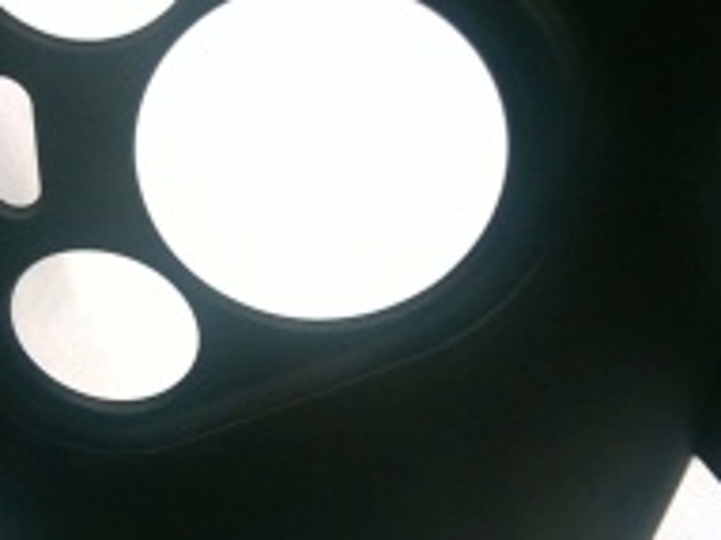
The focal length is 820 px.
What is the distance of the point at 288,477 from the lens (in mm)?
86

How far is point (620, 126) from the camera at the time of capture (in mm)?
72

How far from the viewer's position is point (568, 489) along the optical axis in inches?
3.57

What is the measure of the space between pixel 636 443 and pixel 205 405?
1.76 inches

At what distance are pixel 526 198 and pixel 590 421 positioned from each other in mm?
25

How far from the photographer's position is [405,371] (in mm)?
83

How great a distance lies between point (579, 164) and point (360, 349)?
2.7 centimetres

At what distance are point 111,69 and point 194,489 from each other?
0.143ft

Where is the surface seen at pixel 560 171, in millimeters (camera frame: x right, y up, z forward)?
(17, 9, 75)

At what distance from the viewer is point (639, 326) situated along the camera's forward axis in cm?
8.3

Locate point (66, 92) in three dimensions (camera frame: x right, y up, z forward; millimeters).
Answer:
(-27, 16, 73)

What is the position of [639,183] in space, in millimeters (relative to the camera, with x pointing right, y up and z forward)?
(24, 8, 75)

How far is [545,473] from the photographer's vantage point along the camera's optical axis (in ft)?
0.294

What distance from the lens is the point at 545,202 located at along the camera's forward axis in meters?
0.077

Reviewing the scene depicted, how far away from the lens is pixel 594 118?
72mm

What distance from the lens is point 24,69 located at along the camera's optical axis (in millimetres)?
71
